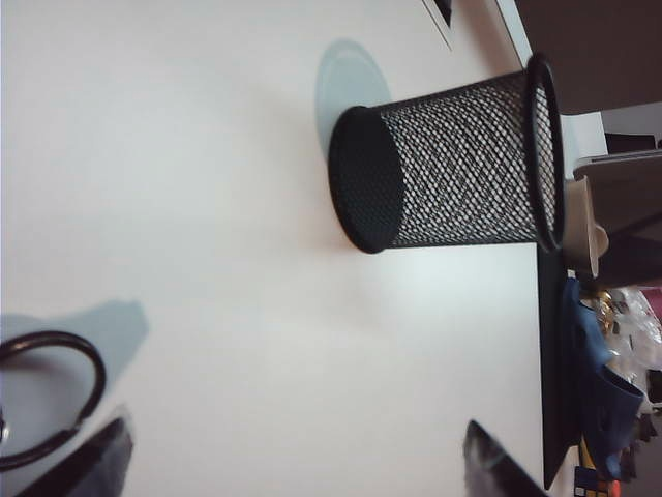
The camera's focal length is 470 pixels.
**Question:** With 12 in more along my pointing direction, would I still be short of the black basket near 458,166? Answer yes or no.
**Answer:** no

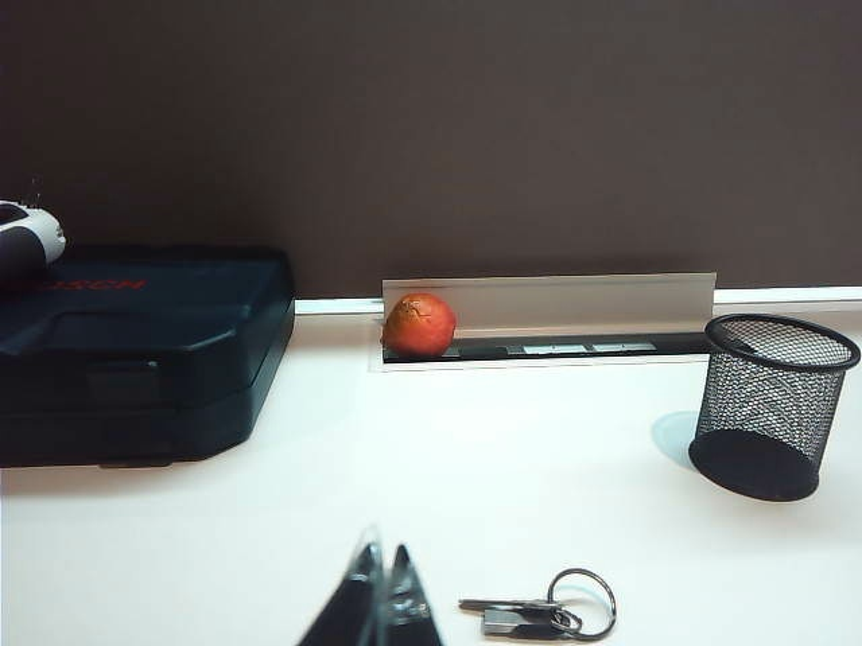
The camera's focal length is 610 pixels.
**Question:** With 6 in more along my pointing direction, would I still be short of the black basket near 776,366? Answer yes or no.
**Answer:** yes

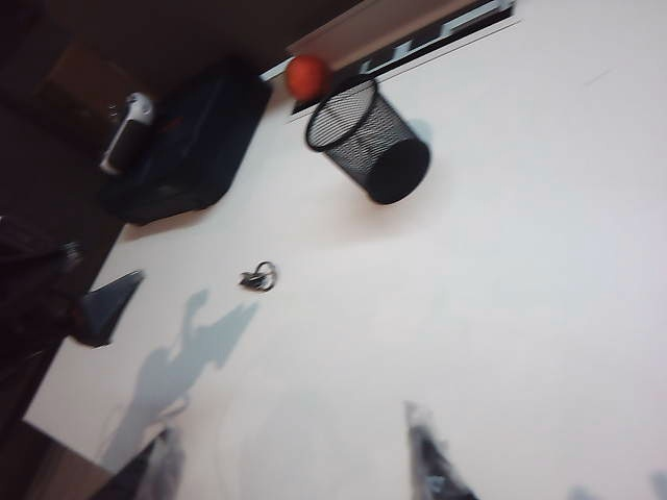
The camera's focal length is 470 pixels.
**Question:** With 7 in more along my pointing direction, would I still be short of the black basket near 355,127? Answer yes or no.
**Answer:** yes

